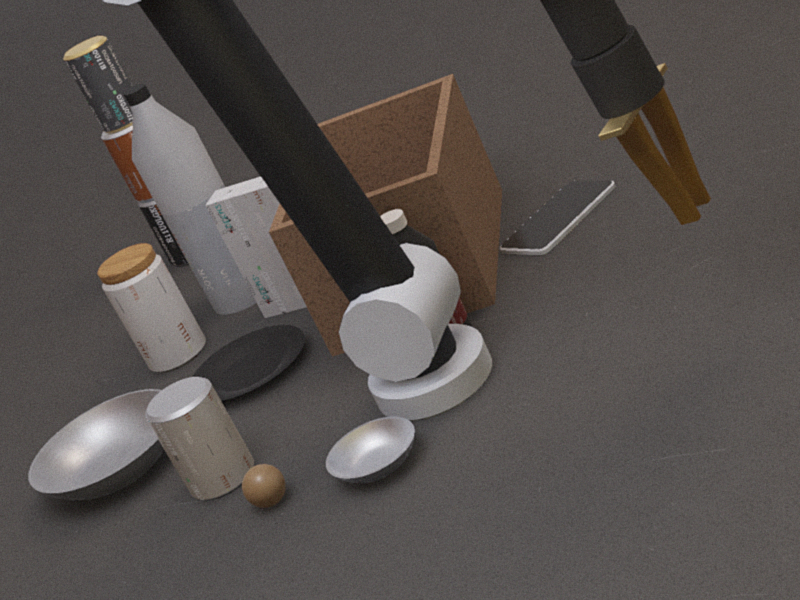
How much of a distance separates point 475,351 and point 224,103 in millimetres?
354

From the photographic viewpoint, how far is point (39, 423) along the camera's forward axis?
1.806 m

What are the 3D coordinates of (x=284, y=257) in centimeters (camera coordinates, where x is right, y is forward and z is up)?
(-12.8, 157.4, 4.7)

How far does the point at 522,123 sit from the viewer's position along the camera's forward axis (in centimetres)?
201.0

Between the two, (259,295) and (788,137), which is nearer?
(788,137)

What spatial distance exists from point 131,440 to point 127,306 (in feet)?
0.583

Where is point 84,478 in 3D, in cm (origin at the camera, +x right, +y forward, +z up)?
(-35.8, 161.3, -20.3)

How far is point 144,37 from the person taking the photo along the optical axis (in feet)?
11.646

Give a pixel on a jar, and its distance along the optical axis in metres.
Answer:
[151, 308], 1.733 metres

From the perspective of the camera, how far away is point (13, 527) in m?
1.592

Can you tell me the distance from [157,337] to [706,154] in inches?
27.53

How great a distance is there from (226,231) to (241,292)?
125 mm

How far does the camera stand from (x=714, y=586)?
41.59 inches

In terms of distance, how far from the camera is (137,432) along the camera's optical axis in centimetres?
164.7

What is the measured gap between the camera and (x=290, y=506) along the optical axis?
1393 millimetres

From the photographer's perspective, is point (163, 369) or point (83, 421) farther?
point (163, 369)

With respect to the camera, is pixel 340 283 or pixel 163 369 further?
pixel 163 369

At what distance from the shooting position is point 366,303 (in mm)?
1380
